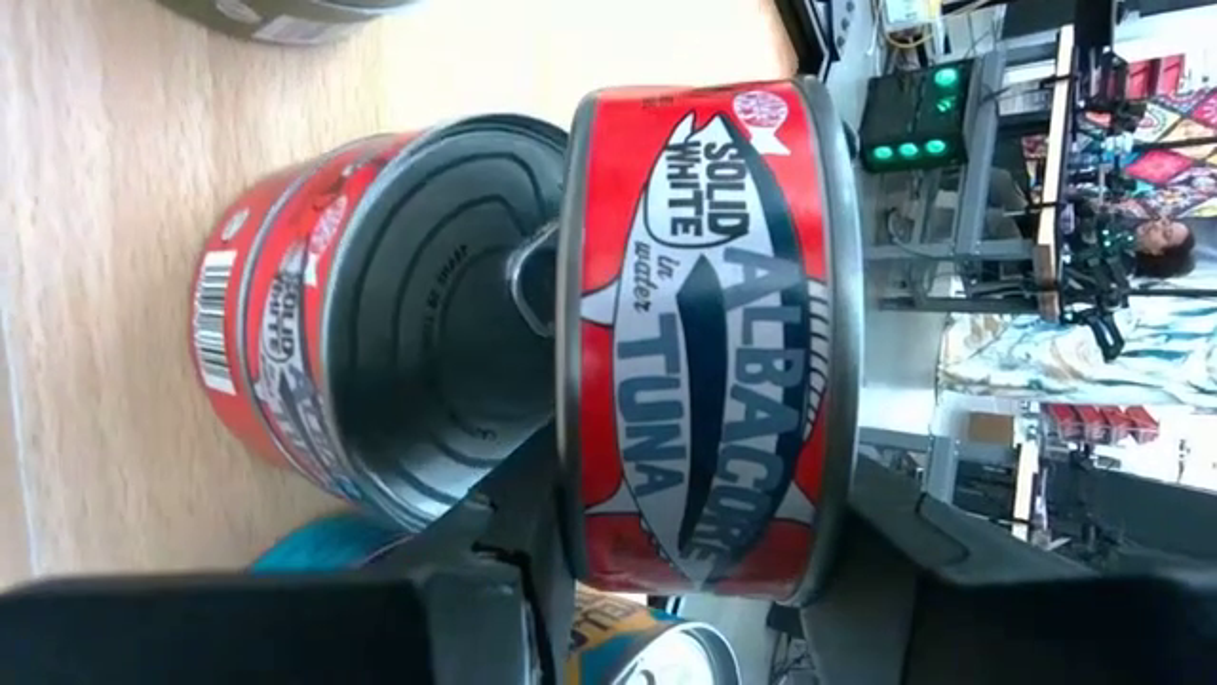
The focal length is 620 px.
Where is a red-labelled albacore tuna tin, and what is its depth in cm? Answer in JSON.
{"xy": [712, 254], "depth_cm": 7.2}
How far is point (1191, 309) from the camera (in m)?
3.36
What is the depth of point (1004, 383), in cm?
398.6
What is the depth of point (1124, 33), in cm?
302.2
